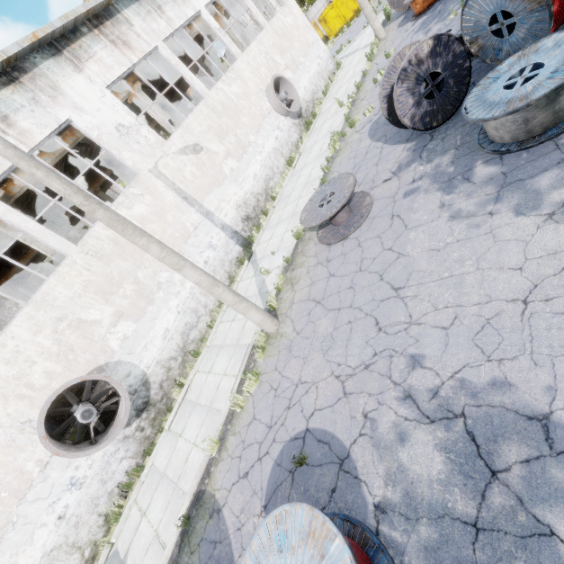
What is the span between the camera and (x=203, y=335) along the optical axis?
11622 millimetres

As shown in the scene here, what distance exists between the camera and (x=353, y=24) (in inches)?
1119

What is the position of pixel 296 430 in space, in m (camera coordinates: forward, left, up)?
(5.75, -0.29, -2.98)

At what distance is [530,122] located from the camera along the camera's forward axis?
17.6 ft

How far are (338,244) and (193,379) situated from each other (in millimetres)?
6913

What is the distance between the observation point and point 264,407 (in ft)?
22.3

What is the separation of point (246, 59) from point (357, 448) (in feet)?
62.7

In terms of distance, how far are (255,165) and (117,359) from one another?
11035mm

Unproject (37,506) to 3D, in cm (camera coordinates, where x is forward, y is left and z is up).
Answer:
(777, 661, -608)

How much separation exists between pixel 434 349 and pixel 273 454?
3.78 meters

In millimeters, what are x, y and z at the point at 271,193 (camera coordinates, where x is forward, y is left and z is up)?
(15442, 574, 4712)

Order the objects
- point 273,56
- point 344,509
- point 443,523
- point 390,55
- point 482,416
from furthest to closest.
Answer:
point 273,56 → point 390,55 → point 344,509 → point 482,416 → point 443,523

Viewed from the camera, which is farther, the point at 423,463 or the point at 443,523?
the point at 423,463

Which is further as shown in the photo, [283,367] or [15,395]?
[15,395]

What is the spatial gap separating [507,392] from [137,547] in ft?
30.2

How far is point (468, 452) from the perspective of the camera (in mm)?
3614

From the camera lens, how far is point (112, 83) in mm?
11253

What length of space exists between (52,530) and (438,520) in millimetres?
10090

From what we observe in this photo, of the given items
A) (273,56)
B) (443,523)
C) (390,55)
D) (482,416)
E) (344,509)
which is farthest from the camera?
(273,56)

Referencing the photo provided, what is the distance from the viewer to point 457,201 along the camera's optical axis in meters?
6.07

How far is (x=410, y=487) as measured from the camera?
3.84 meters

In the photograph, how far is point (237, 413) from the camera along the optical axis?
7.43 metres

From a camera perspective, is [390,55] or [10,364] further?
[390,55]
